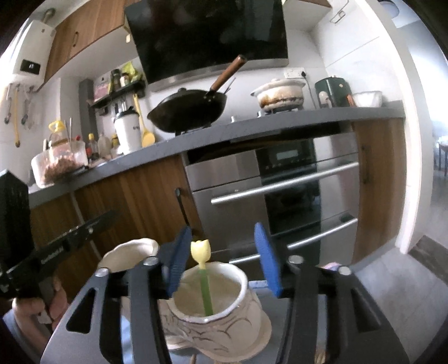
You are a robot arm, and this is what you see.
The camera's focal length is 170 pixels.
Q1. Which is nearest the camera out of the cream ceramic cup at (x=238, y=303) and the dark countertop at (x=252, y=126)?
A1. the cream ceramic cup

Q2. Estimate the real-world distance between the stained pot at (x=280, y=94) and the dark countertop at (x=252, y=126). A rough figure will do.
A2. around 355 mm

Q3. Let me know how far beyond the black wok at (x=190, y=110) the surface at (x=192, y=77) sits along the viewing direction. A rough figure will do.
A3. around 288 mm

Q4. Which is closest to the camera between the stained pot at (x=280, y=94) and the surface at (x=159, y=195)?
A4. the surface at (x=159, y=195)

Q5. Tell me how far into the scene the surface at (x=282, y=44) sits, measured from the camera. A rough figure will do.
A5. around 759 mm

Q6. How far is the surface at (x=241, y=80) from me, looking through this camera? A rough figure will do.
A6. around 944 mm

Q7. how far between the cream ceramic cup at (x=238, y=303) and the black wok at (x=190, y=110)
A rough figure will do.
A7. around 630 mm

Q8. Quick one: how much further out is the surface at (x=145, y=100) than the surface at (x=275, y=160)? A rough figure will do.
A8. around 456 mm

